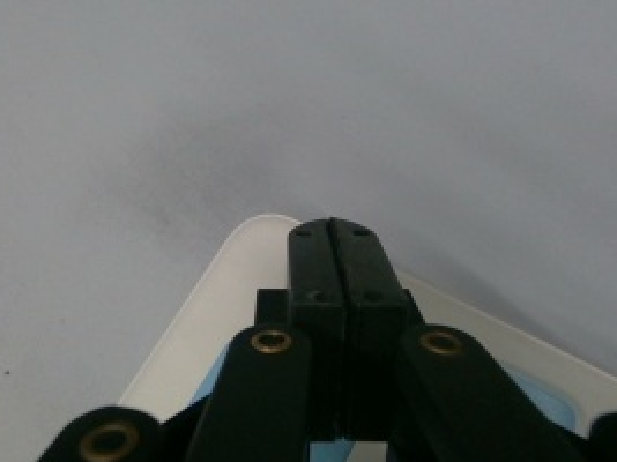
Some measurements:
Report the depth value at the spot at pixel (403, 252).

I'd say 0.15 m.

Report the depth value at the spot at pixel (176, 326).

I'd say 0.12 m.

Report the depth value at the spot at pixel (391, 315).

I'd say 0.08 m.

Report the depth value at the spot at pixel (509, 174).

I'd say 0.15 m.

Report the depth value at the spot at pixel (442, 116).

I'd say 0.16 m.

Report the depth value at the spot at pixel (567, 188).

I'd say 0.15 m.

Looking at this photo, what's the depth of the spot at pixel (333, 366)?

The spot at pixel (333, 366) sits about 0.08 m away.

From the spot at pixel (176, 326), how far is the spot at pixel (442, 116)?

0.10 m

